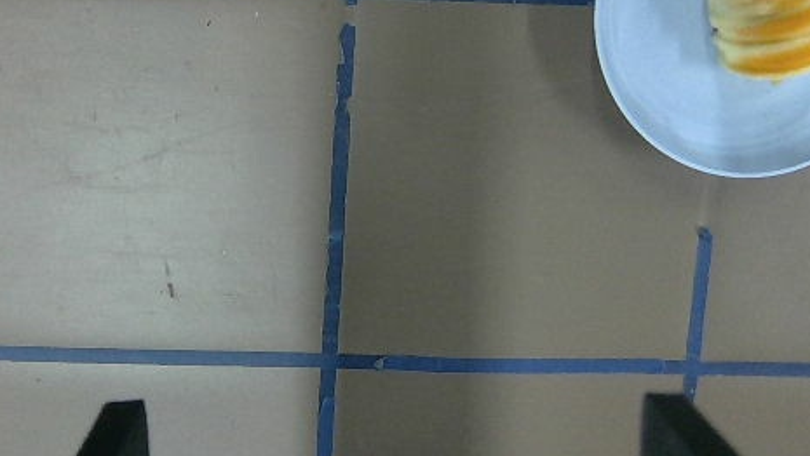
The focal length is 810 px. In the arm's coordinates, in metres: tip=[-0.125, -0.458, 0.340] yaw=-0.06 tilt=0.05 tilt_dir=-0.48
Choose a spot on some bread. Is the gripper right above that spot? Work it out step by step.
Bread: at (767, 11)
Spot straight below the gripper: (318, 148)
Gap right in the picture ≈ 0.253 m
Gap up in the picture ≈ 0.082 m
Picture right, in the arm's axes = (cos(yaw), sin(yaw)) = (cos(-0.06), sin(-0.06)) = (0.998, -0.060)
Picture up, in the arm's axes = (-sin(yaw), cos(yaw)) = (0.060, 0.998)
Move = gap right * picture right + gap up * picture up = 0.253 * (0.998, -0.060) + 0.082 * (0.060, 0.998) = (0.257, 0.067) m
New position = tip + move = (-0.125, -0.458) + (0.257, 0.067) = (0.132, -0.391) m
Distance to move = sqrt(0.257^2 + 0.067^2) = 0.266 m
Lined up (within 0.02 m)? 0.266 >= 0.02, so no
